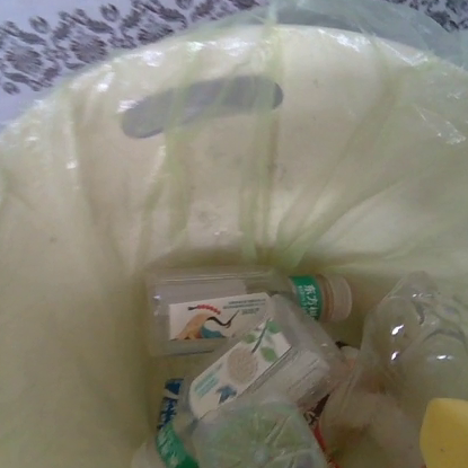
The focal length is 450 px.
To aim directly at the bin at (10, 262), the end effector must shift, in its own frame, down.
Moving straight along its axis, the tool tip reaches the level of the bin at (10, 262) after 0.129 meters.
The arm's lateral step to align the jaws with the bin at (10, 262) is 0.096 meters to the left.
